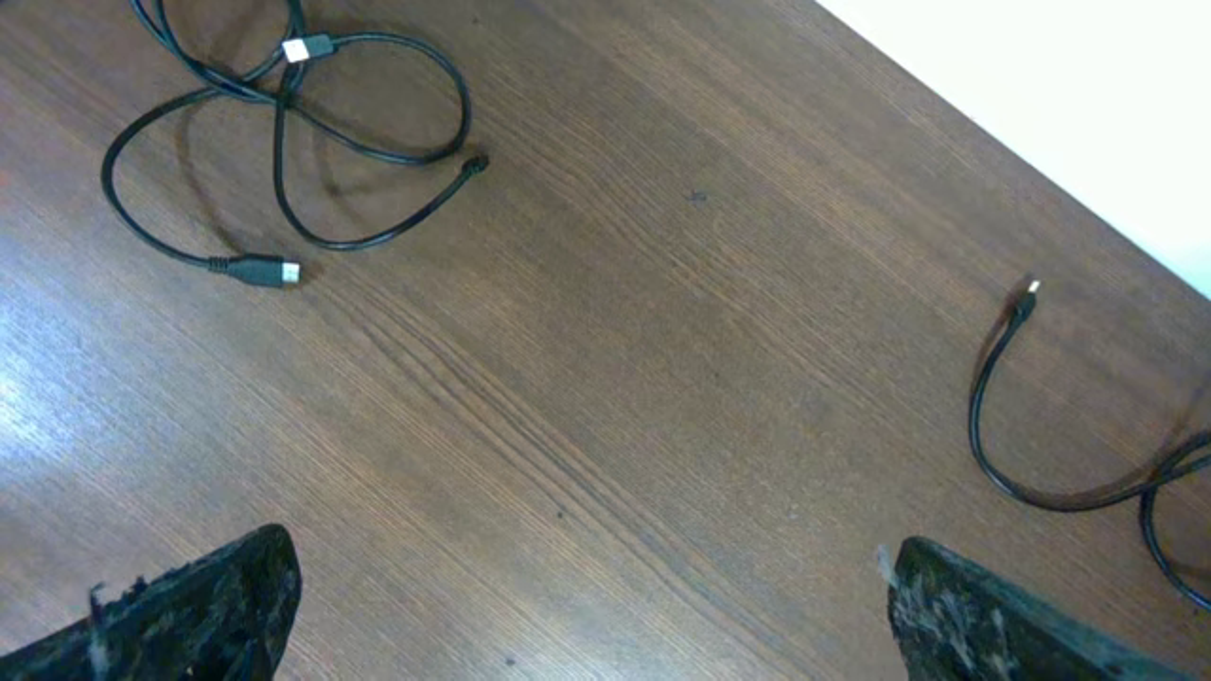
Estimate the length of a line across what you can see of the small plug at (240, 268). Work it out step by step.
Physical size ≈ 5.9 cm
Opposite edges: (208, 266), (299, 273)
Apparent size = √((299 − 208)² + (273 − 266)²) = 91 px
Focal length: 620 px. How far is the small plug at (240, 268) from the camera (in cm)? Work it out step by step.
Distance from the camera = focal length × physical size / apparent size = 620 × 5.9 / 91 = 40.2 cm
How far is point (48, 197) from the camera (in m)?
0.41
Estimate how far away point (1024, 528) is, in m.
0.43
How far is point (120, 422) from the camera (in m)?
0.39
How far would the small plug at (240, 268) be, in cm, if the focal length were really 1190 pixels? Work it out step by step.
Distance from the camera = focal length × physical size / apparent size = 1190 × 5.9 / 91 = 77.2 cm
